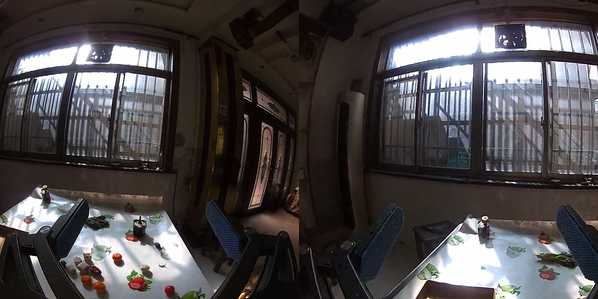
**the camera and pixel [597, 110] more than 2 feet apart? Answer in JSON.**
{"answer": true}

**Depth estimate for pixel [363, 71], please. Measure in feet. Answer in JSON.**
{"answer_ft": 7.0}

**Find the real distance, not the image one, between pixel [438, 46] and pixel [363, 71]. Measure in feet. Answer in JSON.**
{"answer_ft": 3.6}

